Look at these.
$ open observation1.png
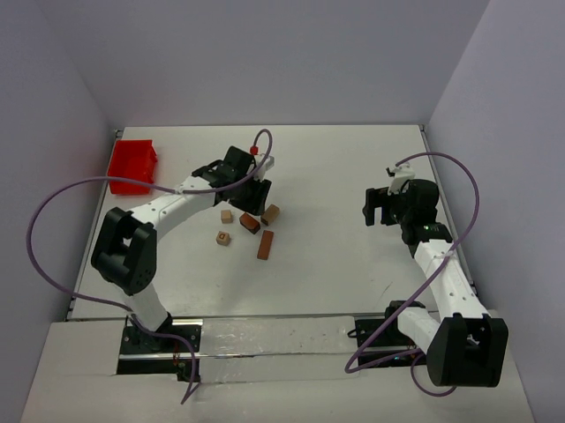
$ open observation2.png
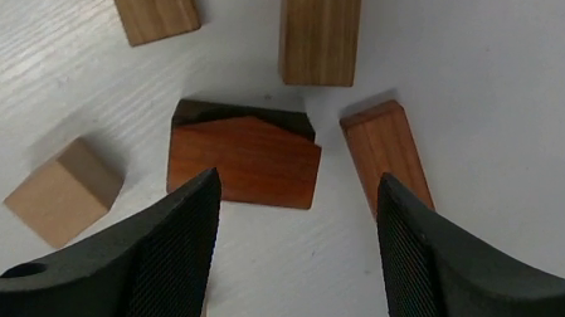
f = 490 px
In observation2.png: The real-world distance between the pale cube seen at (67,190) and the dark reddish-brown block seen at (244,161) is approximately 7 cm.
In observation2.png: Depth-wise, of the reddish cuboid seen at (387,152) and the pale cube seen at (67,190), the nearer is the pale cube.
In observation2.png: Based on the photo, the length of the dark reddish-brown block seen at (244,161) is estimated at 6 cm.
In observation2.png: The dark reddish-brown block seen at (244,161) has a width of 4 cm.
